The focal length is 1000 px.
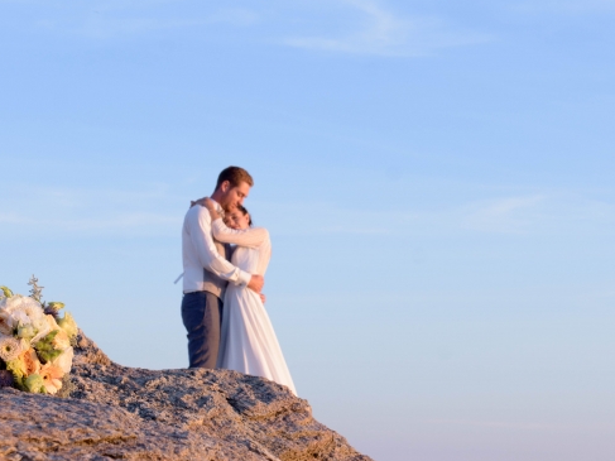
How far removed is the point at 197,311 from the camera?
11.7 metres

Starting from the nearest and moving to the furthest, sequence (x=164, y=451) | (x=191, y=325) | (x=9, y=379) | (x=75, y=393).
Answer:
(x=164, y=451)
(x=9, y=379)
(x=75, y=393)
(x=191, y=325)

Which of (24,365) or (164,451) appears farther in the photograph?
(24,365)

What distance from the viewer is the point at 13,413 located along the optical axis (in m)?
5.55

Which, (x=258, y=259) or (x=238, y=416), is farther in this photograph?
(x=258, y=259)

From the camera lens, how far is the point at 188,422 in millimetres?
7783

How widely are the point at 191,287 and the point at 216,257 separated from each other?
1.69 ft

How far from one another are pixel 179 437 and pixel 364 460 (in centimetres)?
354

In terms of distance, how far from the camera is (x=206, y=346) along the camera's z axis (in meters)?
11.6

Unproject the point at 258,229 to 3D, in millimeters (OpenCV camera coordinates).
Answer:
(-595, -15, 12102)

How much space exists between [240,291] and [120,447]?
6.42m

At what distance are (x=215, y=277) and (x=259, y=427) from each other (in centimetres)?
350

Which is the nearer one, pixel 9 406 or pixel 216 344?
pixel 9 406

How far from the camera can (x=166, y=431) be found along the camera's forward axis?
603 cm

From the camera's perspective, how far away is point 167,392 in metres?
8.67

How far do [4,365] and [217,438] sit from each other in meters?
1.64

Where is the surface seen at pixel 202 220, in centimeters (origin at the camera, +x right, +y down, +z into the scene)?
(-121, -12, 1153)

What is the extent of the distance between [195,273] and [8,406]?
6082mm

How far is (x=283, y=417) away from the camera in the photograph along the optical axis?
9.03m

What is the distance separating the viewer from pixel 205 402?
8.43 metres

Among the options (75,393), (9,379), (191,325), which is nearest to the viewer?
(9,379)

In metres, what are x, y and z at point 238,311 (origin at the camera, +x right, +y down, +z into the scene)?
(-0.82, 0.96, 11.84)

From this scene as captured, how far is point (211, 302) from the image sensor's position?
462 inches
